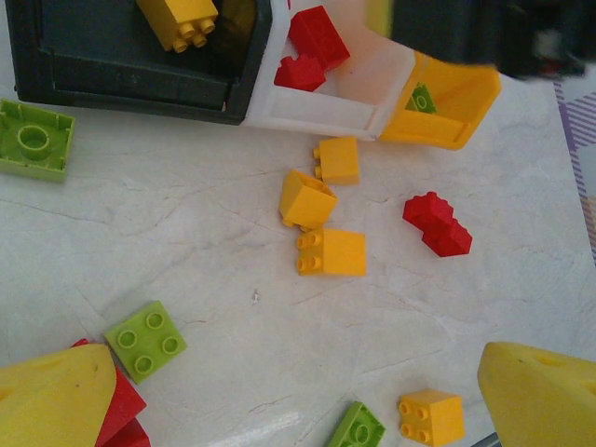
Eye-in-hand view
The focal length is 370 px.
> Which direction, right or left in the image, do you nudge the green lego at (35, 135) to move it nearer the green brick at (358, 428)?
Right.
> Which has fewer pixel columns between it and the image's left edge: the green brick at (358, 428) or the green lego at (35, 135)?
The green lego.
